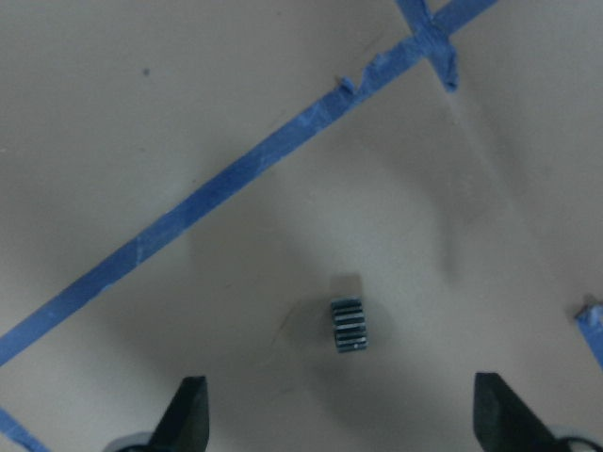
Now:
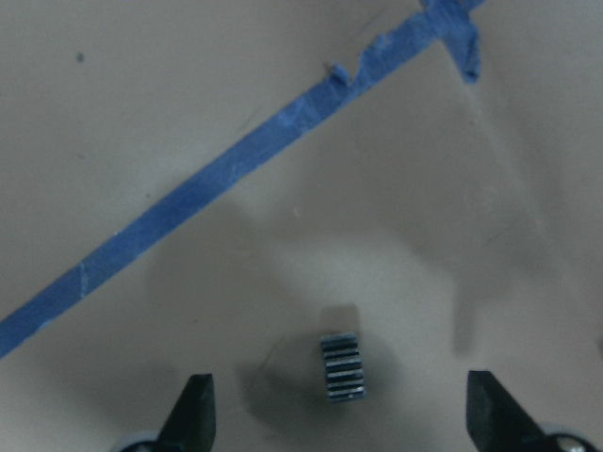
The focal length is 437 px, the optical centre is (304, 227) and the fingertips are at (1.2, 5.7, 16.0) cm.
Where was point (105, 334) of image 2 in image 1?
[155, 297]
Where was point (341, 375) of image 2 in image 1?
[348, 328]
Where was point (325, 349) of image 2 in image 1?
[335, 308]
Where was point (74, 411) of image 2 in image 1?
[126, 365]
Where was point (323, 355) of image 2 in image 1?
[333, 312]
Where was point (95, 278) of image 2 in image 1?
[148, 249]
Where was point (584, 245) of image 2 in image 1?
[549, 225]
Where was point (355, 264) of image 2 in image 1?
[359, 239]
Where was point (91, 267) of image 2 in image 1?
[146, 240]
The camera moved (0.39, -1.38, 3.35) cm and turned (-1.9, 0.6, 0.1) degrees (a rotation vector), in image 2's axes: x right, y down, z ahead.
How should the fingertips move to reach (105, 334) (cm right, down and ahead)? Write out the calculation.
In image 1: (155, 297)
Lens distortion: small
With the camera's turn undone = (155, 297) rotated by (1.9, -0.6, -0.1) degrees = (151, 283)
Disparity in y = 283 − 334 = -51 px
Pixels from centre = 283 − 227 = 56 px
Depth = (focal length × move down − pixels from centre × move ahead) ÷ disparity = (437 × (-1.38) − 56 × 3.35) ÷ (-51) = (-603.06 − 187.6) ÷ (-51) = -790.66 ÷ (-51) = 15.5 cm
Right of the camera = (x − centre x) × depth ÷ focal length = (105 − 304) × 15.5 ÷ 437 = -7.1 cm
Down from the camera = (y − centre y) × depth ÷ focal length = (334 − 227) × 15.5 ÷ 437 = 3.8 cm
From the fingertips = (right, down, depth) − fingertips = (-7.1, 3.8, 15.5) − (1.2, 5.7, 16.0) = (-8.3, -1.9, -0.5) cm
If I closed now, would that point be between the fingertips? no
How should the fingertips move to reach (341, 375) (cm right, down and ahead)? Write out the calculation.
In image 1: (348, 328)
Lens distortion: small
With the camera's turn undone = (348, 328) rotated by (1.9, -0.6, -0.1) degrees = (343, 313)
Disparity in y = 313 − 375 = -62 px
Pixels from centre = 313 − 227 = 86 px
Depth = (focal length × move down − pixels from centre × move ahead) ÷ disparity = (437 × (-1.38) − 86 × 3.35) ÷ (-62) = (-603.06 − 288.1) ÷ (-62) = -891.16 ÷ (-62) = 14.4 cm
Right of the camera = (x − centre x) × depth ÷ focal length = (341 − 304) × 14.4 ÷ 437 = 1.2 cm
Down from the camera = (y − centre y) × depth ÷ focal length = (375 − 227) × 14.4 ÷ 437 = 4.9 cm
From the fingertips = (right, down, depth) − fingertips = (1.2, 4.9, 14.4) − (1.2, 5.7, 16.0) = (0.0, -0.8, -1.6) cm
If I closed now, would that point be between the fingertips? maybe
